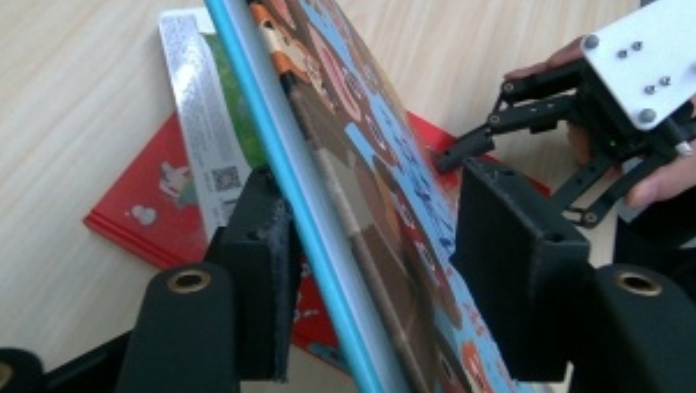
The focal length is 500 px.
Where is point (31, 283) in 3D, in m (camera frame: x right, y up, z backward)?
(-0.166, -0.045, -0.261)

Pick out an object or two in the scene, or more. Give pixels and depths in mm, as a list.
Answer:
- picture book (311,153): 82 mm

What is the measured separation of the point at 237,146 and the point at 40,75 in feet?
0.45

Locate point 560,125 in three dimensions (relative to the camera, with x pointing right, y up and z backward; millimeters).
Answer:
(169, 56, -398)

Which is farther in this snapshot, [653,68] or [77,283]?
[77,283]

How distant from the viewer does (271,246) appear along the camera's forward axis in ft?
0.24

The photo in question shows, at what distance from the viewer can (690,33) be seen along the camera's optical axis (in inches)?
8.96

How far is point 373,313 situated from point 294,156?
27 mm

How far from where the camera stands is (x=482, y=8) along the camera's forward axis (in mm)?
432

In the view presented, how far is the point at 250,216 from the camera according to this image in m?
0.08

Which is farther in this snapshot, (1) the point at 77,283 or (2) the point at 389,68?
(2) the point at 389,68

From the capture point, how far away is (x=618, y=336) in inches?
2.48

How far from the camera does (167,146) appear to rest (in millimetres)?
297

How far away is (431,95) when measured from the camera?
378 millimetres

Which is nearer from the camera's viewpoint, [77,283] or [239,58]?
[239,58]

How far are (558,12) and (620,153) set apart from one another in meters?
0.23

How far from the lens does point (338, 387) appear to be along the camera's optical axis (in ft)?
0.92

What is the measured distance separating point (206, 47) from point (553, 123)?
228 mm
